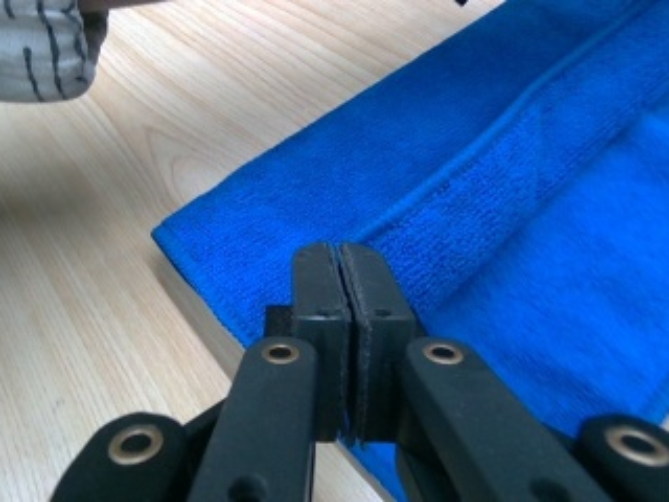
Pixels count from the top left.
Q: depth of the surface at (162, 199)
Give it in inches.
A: approximately 7.8 inches
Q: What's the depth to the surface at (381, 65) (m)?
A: approximately 0.248 meters
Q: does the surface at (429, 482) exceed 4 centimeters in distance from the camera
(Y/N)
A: Y
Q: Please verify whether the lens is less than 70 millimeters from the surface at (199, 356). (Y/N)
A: N
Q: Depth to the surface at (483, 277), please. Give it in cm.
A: approximately 17.2 centimeters
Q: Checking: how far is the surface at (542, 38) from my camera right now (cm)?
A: approximately 24.5 centimeters
